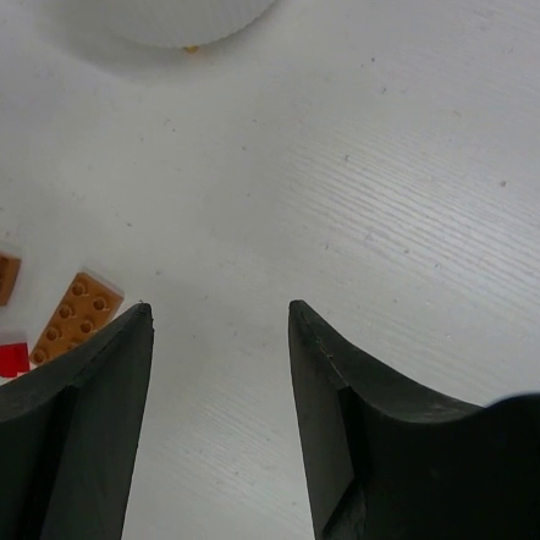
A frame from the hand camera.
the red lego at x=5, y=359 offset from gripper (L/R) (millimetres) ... 136 left
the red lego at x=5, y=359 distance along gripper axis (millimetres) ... 56
